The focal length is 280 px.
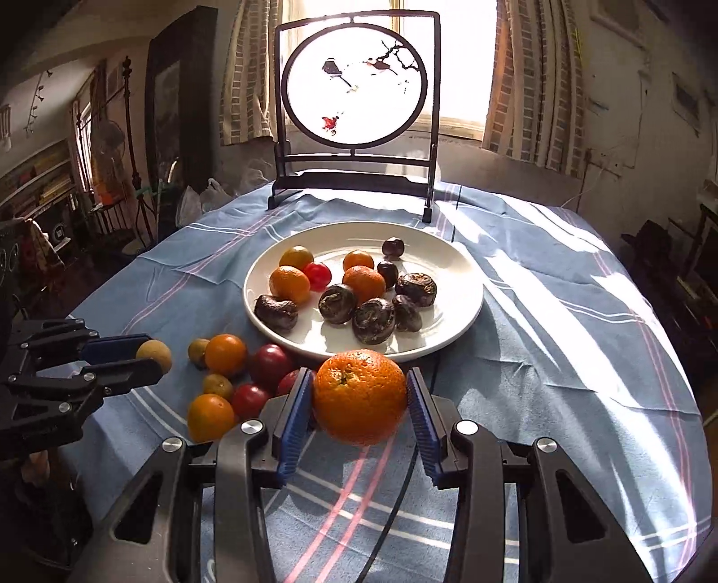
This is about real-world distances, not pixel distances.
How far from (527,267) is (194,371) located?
0.462 metres

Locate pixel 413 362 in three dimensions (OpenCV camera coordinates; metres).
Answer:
(0.046, 0.050, 0.238)

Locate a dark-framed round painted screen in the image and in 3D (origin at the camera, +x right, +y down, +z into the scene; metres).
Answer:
[356, 93], at (-0.009, -0.437, 0.447)

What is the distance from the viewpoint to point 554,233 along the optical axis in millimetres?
493

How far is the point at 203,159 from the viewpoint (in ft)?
4.357

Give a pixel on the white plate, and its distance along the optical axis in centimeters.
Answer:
[453,268], 32.5 centimeters

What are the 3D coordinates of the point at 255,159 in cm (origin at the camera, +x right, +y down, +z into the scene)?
(-57.1, -78.6, 126.2)

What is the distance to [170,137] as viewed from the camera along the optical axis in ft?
3.843

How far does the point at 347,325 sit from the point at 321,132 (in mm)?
465

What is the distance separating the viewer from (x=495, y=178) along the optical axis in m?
1.009

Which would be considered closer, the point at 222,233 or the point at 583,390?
the point at 583,390

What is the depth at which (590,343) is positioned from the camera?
240mm

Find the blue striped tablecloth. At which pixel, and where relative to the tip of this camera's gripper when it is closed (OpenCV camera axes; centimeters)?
[560, 358], offset (20.8, 1.9, 10.1)

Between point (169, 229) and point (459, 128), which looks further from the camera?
point (169, 229)

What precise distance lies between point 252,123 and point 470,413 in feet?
4.528

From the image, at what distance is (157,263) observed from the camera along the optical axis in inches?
14.84

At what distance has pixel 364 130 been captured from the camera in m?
0.498

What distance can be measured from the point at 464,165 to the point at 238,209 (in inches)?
38.33

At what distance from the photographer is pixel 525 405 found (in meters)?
0.190

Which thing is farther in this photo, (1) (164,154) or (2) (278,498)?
(1) (164,154)
